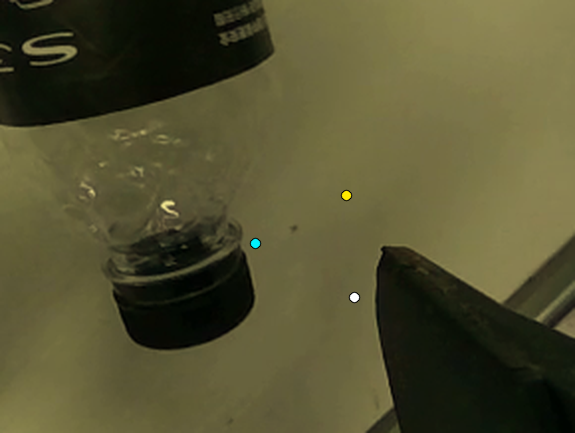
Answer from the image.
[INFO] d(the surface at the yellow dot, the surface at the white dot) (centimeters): 3.1
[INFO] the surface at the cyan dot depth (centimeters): 21.7
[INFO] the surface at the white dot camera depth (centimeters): 23.3
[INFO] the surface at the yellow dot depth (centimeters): 22.2
